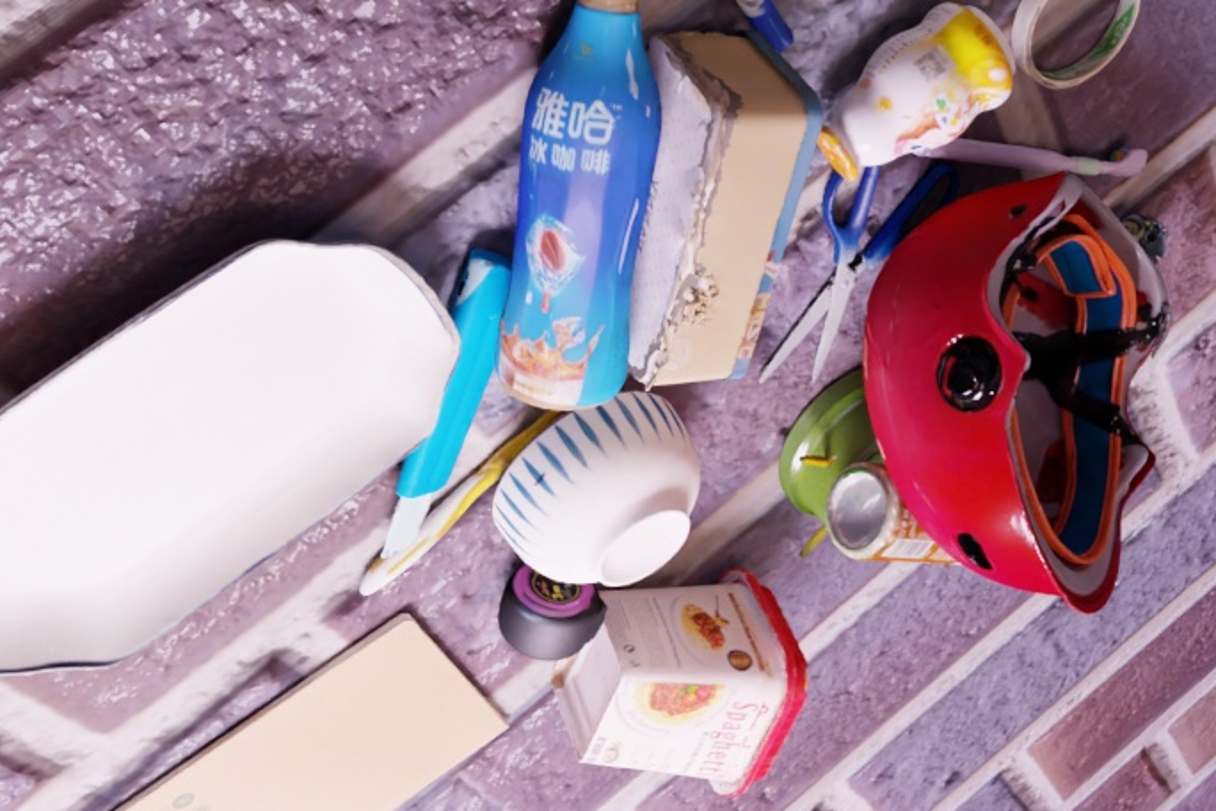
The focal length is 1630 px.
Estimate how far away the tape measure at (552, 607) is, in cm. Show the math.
Opposite edges: (500, 600), (600, 627)
Real size parallel to the image plane ≈ 6.0 cm
Size in pixels = √((600 - 500)² + (627 - 600)²) = 104 px
Distance = focal length · real size / size in pixels = 1630 · 6.0 / 104 = 94.0 cm
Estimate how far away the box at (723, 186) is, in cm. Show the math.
Opposite edges: (739, 32), (711, 382)
Real size parallel to the image plane ≈ 17.2 cm
Size in pixels = √((739 - 711)² + (382 - 32)²) = 351 px
Distance = focal length · real size / size in pixels = 1630 · 17.2 / 351 = 79.9 cm
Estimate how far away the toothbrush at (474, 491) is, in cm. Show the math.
Opposite edges: (358, 590), (564, 413)
Real size parallel to the image plane ≈ 14.6 cm
Size in pixels = √((564 - 358)² + (590 - 413)²) = 272 px
Distance = focal length · real size / size in pixels = 1630 · 14.6 / 272 = 87.5 cm
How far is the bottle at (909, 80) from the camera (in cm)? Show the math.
Opposite edges: (836, 168), (1007, 47)
Real size parallel to the image plane ≈ 11.0 cm
Size in pixels = √((1007 - 836)² + (168 - 47)²) = 209 px
Distance = focal length · real size / size in pixels = 1630 · 11.0 / 209 = 85.8 cm
